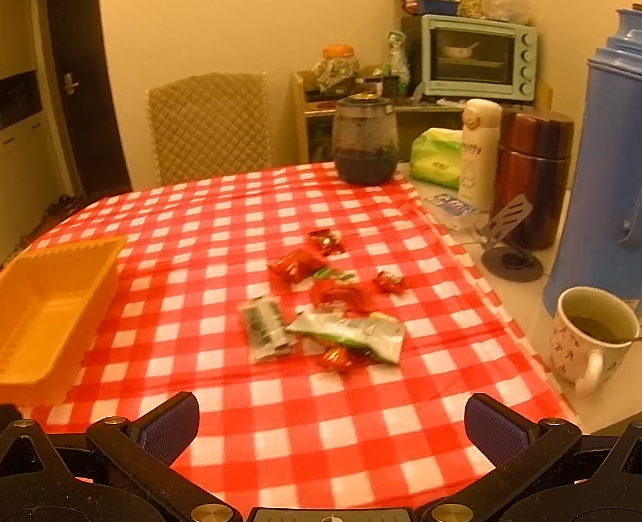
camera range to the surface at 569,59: 107.1 cm
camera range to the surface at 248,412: 34.0 cm
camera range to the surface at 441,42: 122.7 cm
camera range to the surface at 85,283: 52.4 cm
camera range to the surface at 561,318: 31.9 cm
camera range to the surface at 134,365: 39.9 cm
